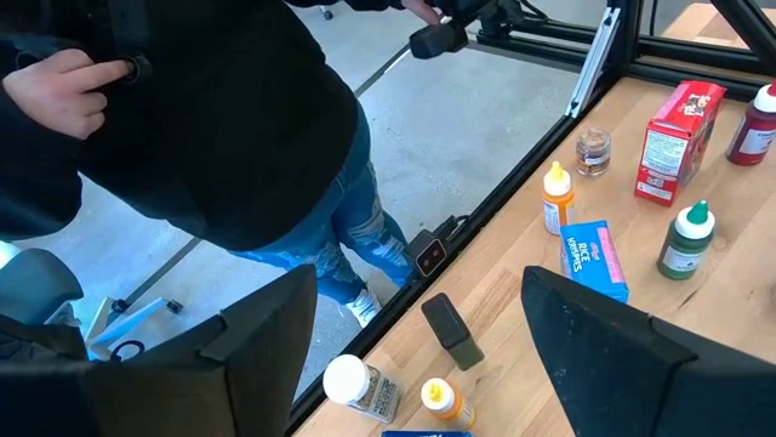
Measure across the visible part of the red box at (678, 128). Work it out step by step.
Real size ≈ 13.4 cm
Edges: (655, 200), (695, 81)
Apparent size = √((695 − 655)² + (200 − 81)²) = 126 px
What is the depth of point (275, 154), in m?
0.564
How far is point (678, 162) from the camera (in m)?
0.407
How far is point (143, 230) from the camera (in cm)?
239.0
